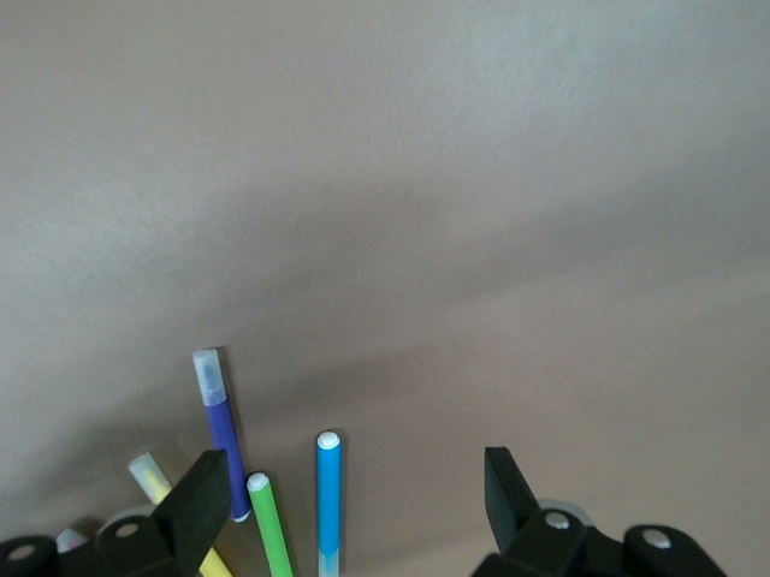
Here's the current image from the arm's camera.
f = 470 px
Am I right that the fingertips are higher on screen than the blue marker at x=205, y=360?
no
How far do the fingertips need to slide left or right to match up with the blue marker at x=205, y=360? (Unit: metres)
0.107 m left
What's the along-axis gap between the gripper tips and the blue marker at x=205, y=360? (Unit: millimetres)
141 mm
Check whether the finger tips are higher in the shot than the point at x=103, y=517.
yes
